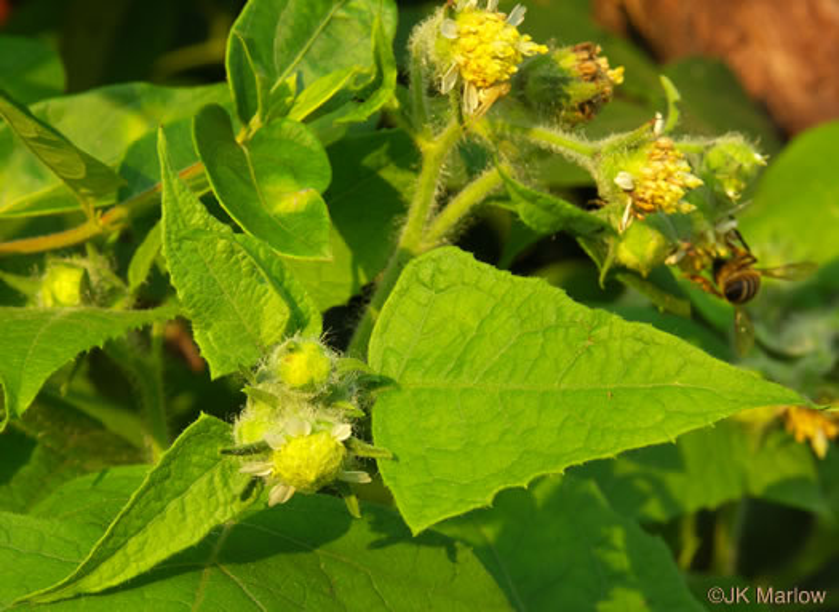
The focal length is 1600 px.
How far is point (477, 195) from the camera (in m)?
0.20
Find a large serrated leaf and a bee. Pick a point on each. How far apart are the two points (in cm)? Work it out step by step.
Large serrated leaf: at (526, 385), depth ≈ 16.3 cm
Bee: at (743, 283), depth ≈ 21.8 cm
Offset in the image plane ≈ 3.5 cm
Depth offset = 21.8 − 16.3 = 5.5 cm
Straight-line distance = √(offset in the image plane² + depth offset²) = √(3.5² + 5.5²) = 6.5 cm
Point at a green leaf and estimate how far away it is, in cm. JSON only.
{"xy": [254, 560], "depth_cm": 17.5}
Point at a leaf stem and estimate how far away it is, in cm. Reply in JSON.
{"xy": [409, 230], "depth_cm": 19.8}
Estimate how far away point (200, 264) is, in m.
0.17
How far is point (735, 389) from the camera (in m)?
0.16
